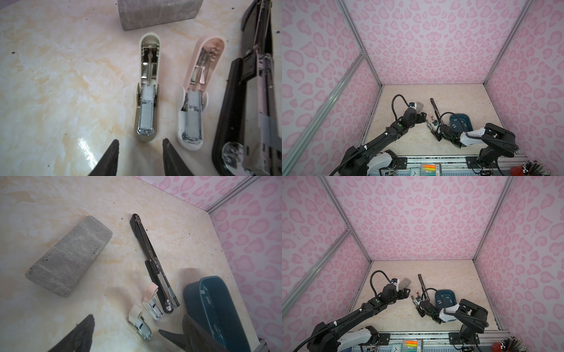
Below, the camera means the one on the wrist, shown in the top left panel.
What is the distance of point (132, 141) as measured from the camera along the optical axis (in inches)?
4.69

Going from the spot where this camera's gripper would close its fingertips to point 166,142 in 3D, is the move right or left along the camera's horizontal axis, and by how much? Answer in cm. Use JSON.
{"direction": "right", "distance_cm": 2.4}

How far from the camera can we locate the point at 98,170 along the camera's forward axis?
6.0 cm

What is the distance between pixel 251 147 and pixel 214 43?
0.09 meters

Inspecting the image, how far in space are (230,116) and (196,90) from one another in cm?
4.9

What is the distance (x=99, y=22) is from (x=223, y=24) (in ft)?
0.85

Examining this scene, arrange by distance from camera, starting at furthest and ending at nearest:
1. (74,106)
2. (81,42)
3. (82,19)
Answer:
1. (82,19)
2. (81,42)
3. (74,106)

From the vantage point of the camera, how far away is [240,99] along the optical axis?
120 mm

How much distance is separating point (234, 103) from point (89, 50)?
0.24 meters

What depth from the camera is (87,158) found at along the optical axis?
4.51 inches

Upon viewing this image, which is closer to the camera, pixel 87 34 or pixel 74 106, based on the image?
pixel 74 106

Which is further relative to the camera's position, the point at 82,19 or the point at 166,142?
the point at 82,19

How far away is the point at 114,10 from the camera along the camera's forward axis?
244mm

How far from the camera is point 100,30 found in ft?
0.70

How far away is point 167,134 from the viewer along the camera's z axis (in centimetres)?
12.0

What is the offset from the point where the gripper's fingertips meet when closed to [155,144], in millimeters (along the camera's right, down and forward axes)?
(19, 12, 22)

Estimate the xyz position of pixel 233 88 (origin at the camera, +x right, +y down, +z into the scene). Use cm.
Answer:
(12.3, 0.1, 12.9)

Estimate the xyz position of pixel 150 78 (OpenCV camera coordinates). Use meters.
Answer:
(0.012, -0.010, 0.120)

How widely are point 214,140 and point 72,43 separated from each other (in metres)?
0.28

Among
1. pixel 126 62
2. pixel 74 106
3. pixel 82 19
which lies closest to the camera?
pixel 74 106

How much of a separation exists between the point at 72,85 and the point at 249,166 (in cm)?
22.2

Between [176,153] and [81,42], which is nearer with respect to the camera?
[176,153]

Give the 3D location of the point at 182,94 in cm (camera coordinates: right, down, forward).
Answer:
(5.0, 0.7, 11.6)

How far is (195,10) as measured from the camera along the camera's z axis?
0.19m

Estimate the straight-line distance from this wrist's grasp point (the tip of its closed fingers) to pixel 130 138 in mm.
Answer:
29

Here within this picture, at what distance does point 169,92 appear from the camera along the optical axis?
142 mm

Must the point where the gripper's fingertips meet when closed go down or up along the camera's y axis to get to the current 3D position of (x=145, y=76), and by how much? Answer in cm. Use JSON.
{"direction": "up", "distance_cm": 6.3}
